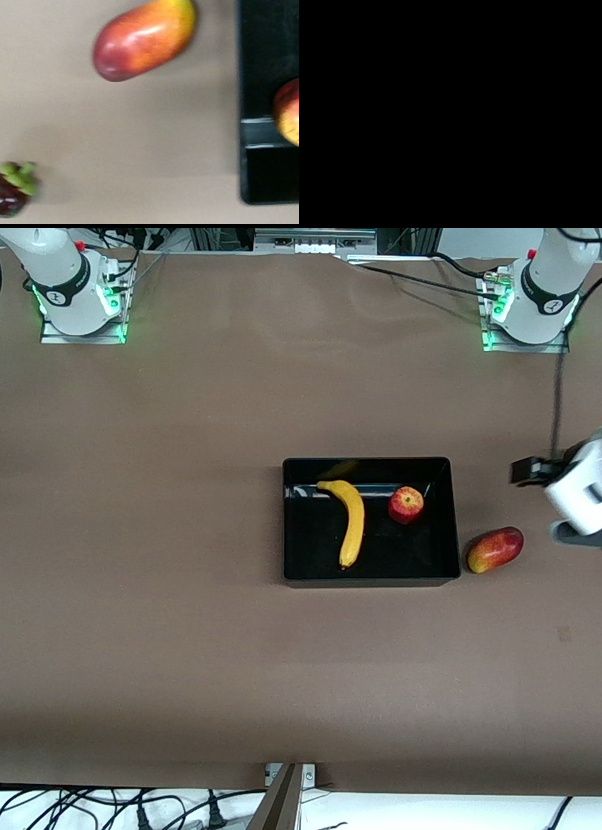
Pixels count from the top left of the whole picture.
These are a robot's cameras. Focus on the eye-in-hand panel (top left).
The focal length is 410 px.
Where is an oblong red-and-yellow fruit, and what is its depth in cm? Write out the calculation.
Pixel: (144, 36)
Edge pixels: (93, 62), (198, 13)
Size in pixels = sqrt((198 - 93)^2 + (62 - 13)^2) = 116 px
Actual size ≈ 11.9 cm
Distance = focal length * actual size / size in pixels = 410 * 11.9 / 116 = 42.1 cm
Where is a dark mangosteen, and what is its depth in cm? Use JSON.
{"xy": [5, 189], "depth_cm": 49.4}
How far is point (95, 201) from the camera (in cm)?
55.1
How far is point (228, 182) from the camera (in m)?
0.54
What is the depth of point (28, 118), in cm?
50.0
